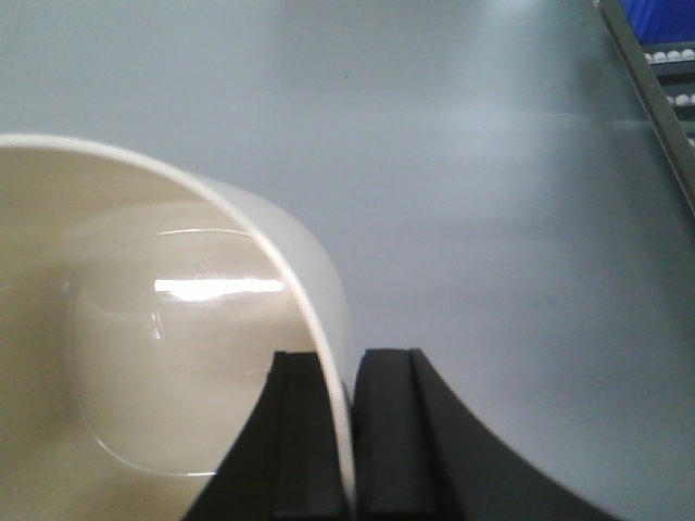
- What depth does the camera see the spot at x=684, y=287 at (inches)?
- 47.5 in
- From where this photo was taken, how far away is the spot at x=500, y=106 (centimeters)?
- 160.8 cm
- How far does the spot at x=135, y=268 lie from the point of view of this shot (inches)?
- 6.6 in
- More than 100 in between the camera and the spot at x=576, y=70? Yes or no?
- no
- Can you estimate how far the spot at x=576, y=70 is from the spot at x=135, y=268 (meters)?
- 1.834 m
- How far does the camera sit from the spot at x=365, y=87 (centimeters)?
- 167.0 cm
